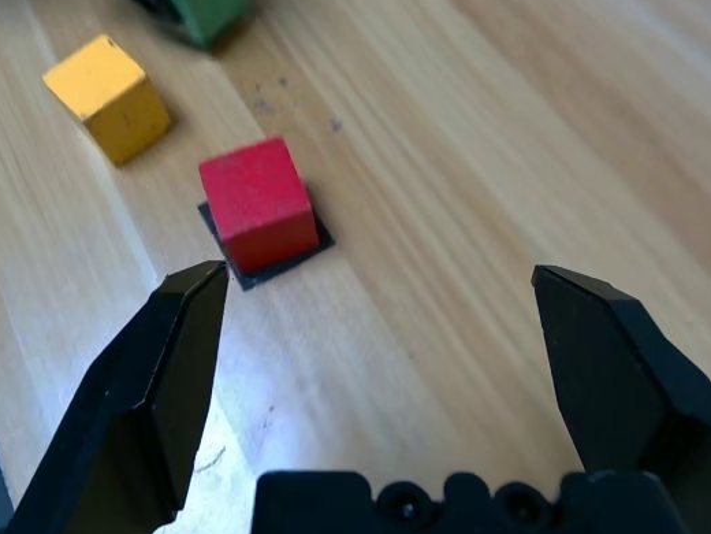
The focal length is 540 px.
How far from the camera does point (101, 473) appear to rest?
2.89 inches

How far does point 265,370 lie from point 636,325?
0.550ft

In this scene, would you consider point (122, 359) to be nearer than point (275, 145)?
Yes

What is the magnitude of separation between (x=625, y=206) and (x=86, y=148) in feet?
0.902

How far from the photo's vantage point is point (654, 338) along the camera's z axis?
92mm

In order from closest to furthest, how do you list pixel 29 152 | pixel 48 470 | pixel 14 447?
pixel 48 470 < pixel 14 447 < pixel 29 152

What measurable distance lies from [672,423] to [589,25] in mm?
285

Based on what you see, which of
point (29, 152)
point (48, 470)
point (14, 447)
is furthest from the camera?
point (29, 152)

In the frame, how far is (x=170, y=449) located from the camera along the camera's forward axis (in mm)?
90

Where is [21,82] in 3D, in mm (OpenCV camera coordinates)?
(-194, -107, 300)

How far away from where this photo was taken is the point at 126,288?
0.250 meters

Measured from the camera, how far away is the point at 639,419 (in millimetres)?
87

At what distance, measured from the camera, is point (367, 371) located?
9.15 inches

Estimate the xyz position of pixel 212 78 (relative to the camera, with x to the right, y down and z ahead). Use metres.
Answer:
(-0.081, -0.106, 0.299)

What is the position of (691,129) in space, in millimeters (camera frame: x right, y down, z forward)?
(166, -68, 269)

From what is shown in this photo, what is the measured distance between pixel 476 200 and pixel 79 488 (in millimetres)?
224

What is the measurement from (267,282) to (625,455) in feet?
0.598

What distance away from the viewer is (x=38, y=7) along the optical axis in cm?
32.4

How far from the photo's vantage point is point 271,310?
244 millimetres

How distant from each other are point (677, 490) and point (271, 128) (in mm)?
246

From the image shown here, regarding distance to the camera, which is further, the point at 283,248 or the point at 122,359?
the point at 283,248

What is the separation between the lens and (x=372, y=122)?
283 millimetres

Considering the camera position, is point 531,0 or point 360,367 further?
point 531,0
